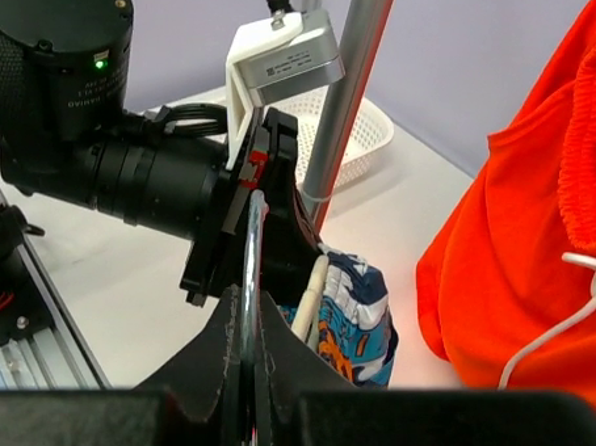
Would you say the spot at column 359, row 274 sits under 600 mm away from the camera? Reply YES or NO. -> YES
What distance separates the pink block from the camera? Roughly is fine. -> I don't see a pink block.
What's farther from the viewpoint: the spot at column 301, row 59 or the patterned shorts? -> The patterned shorts is farther.
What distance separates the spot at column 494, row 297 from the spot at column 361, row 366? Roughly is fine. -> Somewhere around 311 mm.
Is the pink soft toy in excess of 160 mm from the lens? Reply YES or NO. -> I don't see any pink soft toy in this image.
